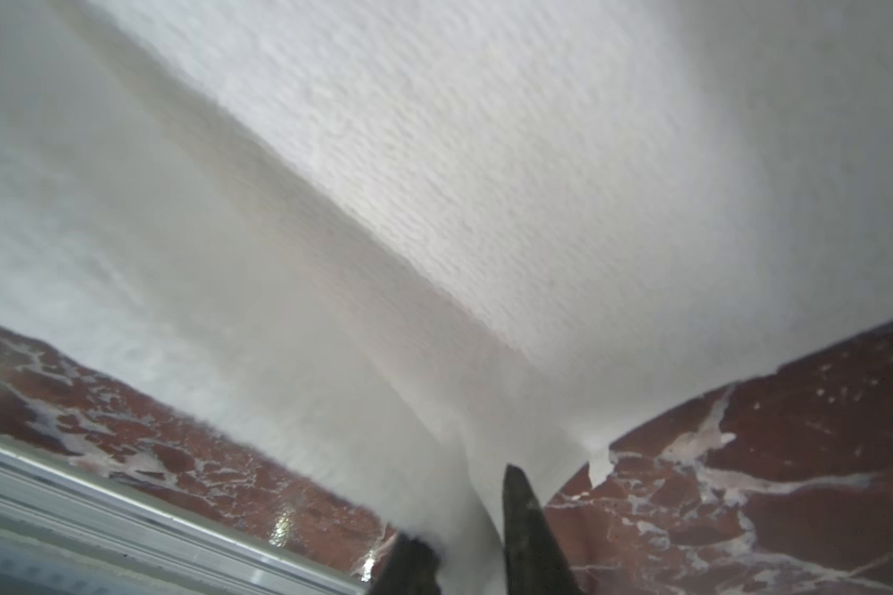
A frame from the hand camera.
pointing line of jaws within 2 in of the cloth @ [421, 210]
Answer:
Nope
How far is the cloth @ [421, 210] in front of your fingers, counting only the direction they point?
Answer:
Approximately 0.4 in
